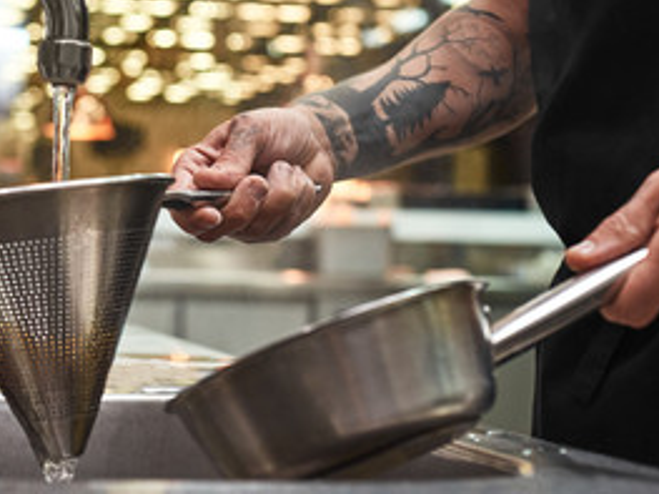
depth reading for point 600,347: 1.64 meters
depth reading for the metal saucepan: 1.24 meters
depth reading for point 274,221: 1.73 meters
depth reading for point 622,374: 1.61 meters
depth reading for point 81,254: 1.42 meters
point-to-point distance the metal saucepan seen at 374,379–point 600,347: 0.45 meters
